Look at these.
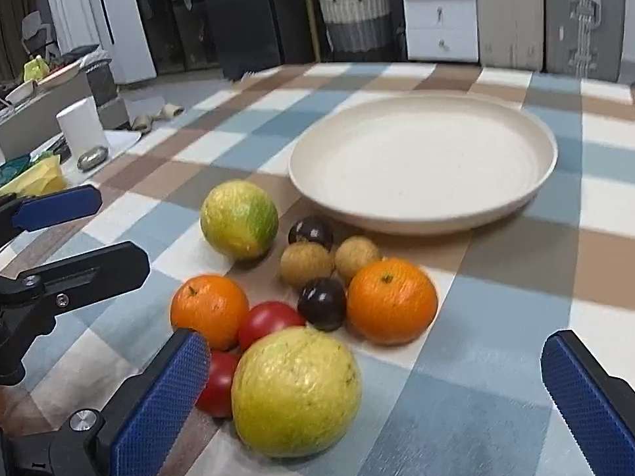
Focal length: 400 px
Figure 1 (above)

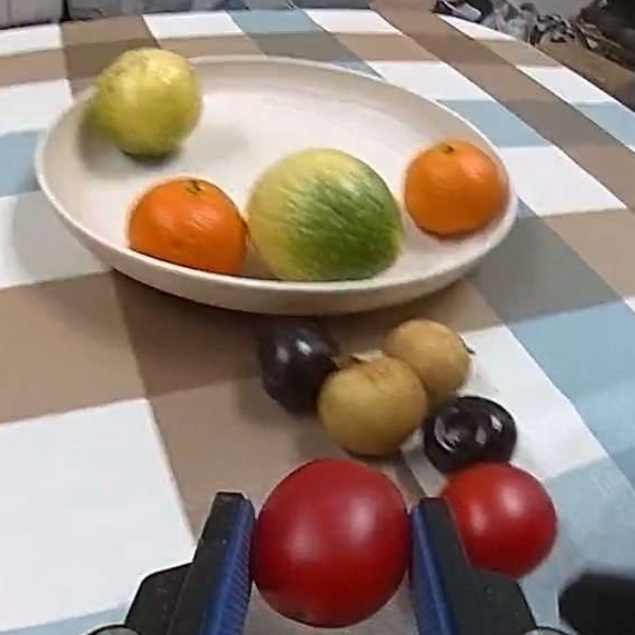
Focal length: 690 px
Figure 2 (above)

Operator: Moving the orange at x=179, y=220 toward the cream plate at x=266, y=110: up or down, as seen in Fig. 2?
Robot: Up.
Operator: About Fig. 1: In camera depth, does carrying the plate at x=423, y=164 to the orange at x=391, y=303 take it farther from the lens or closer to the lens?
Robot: Closer.
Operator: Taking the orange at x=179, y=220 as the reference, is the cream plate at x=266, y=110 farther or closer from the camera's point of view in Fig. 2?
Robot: Farther.
